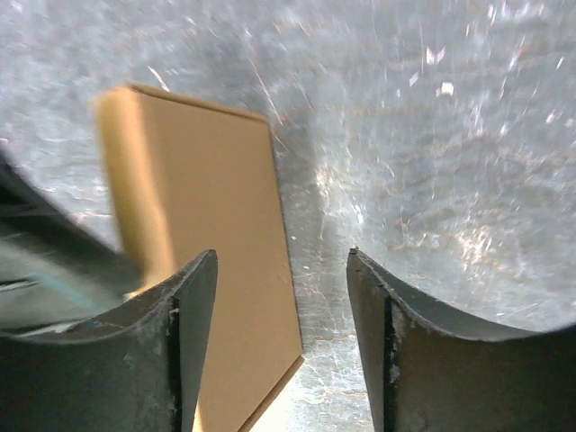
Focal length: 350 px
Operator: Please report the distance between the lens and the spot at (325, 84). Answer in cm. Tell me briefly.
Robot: From the lens, the spot at (325, 84) is about 26.7 centimetres away.
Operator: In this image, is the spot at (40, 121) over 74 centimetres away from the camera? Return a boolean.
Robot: False
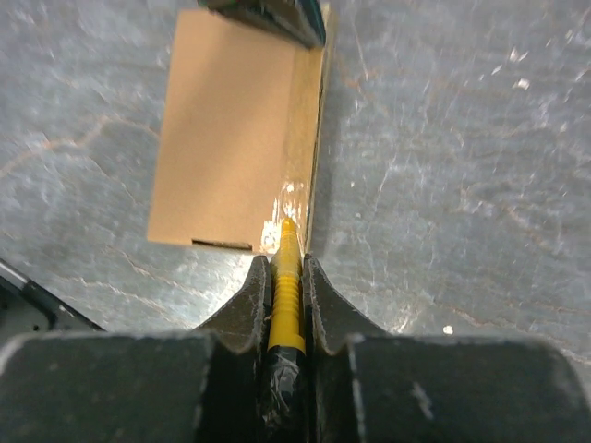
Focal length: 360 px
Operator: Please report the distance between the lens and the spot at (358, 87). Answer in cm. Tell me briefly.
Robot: From the lens, the spot at (358, 87) is about 30.6 centimetres away.
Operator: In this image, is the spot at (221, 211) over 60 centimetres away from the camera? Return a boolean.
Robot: False
